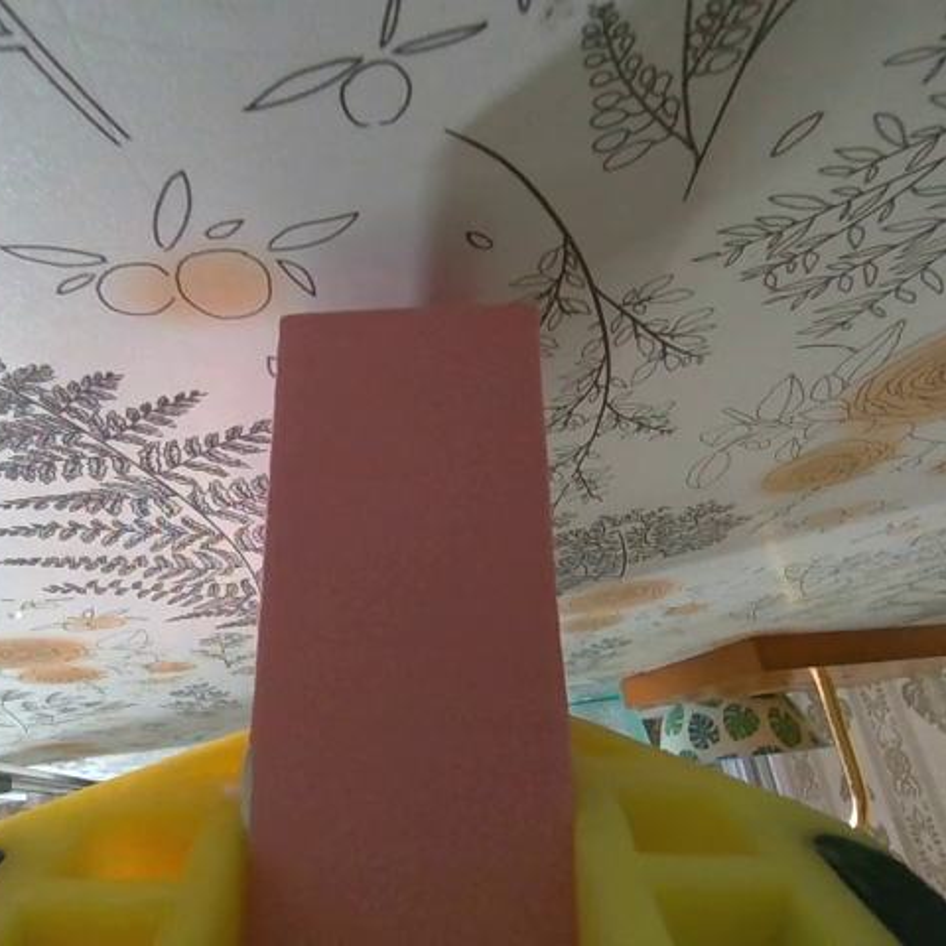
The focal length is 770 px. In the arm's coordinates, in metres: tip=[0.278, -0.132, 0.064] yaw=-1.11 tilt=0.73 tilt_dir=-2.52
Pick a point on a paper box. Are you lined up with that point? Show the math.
Paper box: pixel (410, 574)
Going straight down, the gripper lands at: (345, 386)
Gap right in the image ≈ 0.004 m
Gap up in the image ≈ 0.028 m, after correcting for the viewing angle (in raw pixels, the point is below the landing spot)
Image right, in the arm's axes = (cos(yaw), sin(yaw)) = (cos(-1.11), sin(-1.11)) = (0.445, -0.896)
Image up, in the arm's axes = (-sin(yaw), cos(yaw)) = (0.896, 0.445)
Move = gap right · image right + gap up · image up = 0.004 · (0.445, -0.896) + 0.028 · (0.896, 0.445) = (0.027, 0.009) m
New position = tip + move = (0.278, -0.132) + (0.027, 0.009) = (0.305, -0.123) m
Length of the move = √(0.027² + 0.009²) = 0.028 m
Lined up (within 0.02 m)? 0.028 ≥ 0.02, so no
